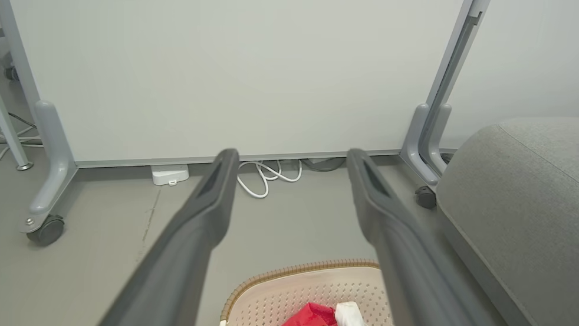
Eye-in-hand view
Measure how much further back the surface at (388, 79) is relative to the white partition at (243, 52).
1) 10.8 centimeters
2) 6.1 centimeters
1
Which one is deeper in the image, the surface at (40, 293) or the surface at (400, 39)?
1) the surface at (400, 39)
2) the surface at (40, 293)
1
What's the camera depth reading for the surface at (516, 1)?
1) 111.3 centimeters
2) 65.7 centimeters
2
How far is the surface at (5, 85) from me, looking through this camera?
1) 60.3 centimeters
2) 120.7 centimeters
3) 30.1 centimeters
2
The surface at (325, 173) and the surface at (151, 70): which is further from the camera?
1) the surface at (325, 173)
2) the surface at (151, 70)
1
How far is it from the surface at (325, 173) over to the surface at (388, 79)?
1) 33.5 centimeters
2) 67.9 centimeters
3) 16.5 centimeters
1
